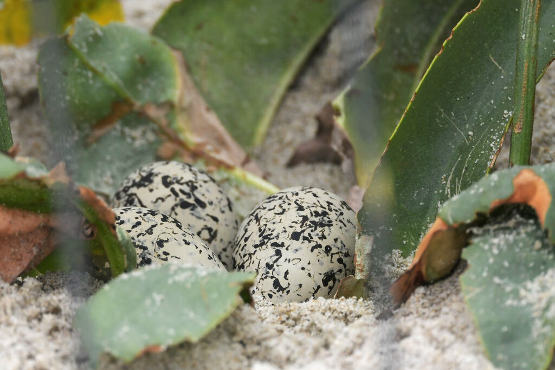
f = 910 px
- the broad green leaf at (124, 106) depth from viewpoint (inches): 9.4
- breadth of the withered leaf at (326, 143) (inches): 0.5
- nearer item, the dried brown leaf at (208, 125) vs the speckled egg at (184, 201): speckled egg
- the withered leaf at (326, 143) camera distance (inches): 10.1
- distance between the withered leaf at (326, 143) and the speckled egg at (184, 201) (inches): 2.4
